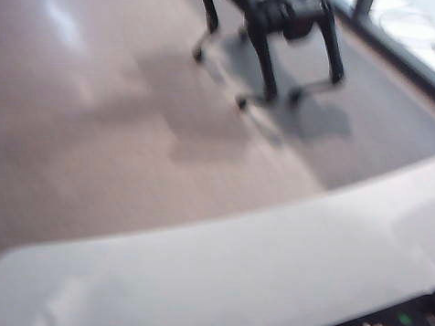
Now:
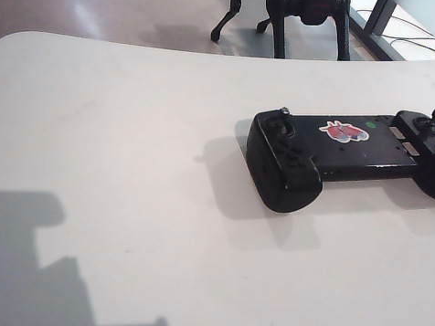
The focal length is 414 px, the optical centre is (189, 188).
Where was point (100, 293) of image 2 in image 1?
out of view
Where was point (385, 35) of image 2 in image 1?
[372, 10]
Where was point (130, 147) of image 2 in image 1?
out of view
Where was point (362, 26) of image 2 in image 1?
[347, 12]
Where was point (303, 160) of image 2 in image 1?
out of view
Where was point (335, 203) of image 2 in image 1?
out of view
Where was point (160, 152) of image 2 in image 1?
out of view
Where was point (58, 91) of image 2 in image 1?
out of view
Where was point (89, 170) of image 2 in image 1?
out of view
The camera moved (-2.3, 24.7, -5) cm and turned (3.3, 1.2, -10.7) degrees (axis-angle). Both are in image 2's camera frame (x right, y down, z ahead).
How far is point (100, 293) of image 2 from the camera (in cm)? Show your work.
Same point in image 1: out of view, so can't triangulate
Depth ≈ 28.7 cm
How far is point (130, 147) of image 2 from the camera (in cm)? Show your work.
Same point in image 1: out of view, so can't triangulate
Depth ≈ 39.1 cm
